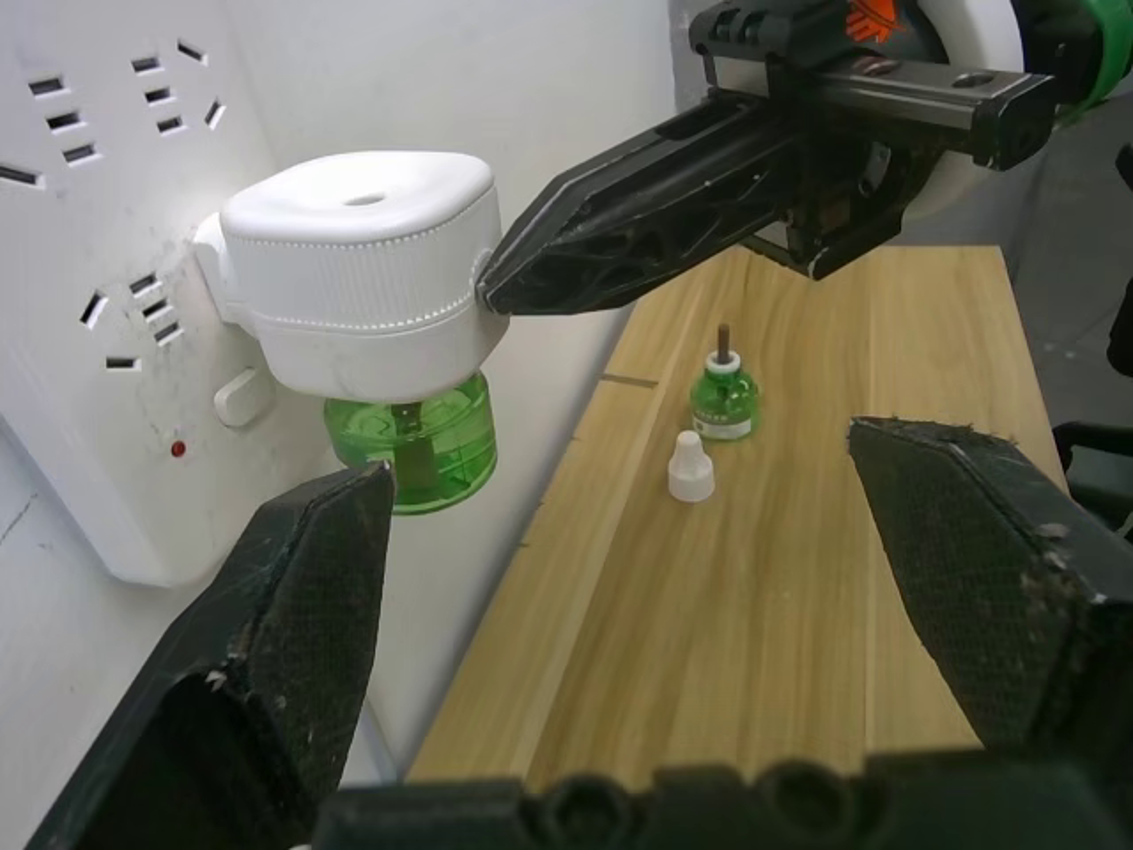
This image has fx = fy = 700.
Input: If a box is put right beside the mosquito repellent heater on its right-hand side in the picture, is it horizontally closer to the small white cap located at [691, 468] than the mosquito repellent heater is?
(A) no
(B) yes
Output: B
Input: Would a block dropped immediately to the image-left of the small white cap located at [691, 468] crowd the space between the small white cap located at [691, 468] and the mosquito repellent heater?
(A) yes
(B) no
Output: A
